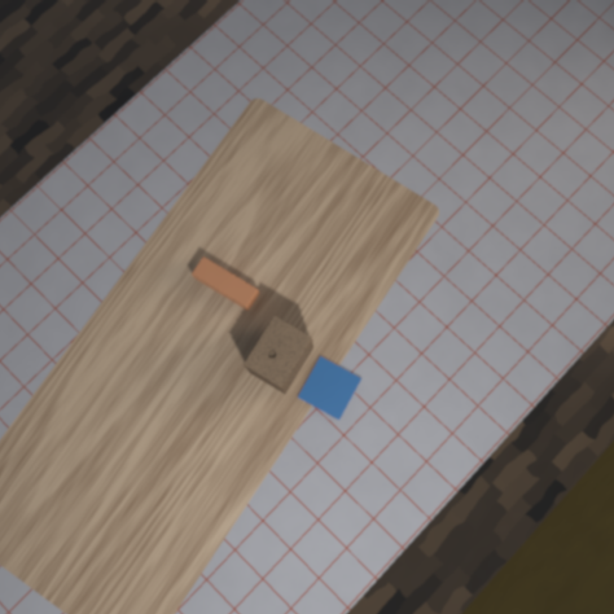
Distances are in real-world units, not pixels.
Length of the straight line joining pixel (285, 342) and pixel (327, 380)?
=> 8.1 centimetres
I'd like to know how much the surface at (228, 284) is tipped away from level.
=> 0 degrees
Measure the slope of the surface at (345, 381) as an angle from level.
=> 0 degrees
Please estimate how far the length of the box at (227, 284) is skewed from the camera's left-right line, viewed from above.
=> 32 degrees
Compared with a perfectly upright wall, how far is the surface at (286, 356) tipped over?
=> 90 degrees
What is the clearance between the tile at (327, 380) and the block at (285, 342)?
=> 1.2 centimetres
